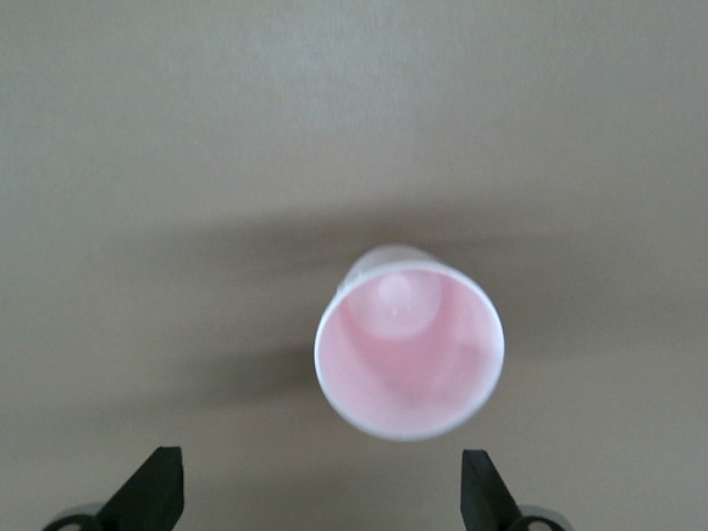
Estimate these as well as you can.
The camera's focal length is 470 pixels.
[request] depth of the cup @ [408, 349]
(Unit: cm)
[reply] Relative to the camera, the cup @ [408, 349] sits at a depth of 26.4 cm.
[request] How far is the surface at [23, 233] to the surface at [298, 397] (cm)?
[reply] A string stretched from the surface at [23, 233] to the surface at [298, 397] would measure 17.6 cm.
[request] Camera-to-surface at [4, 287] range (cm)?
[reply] The surface at [4, 287] has a depth from the camera of 26.0 cm.
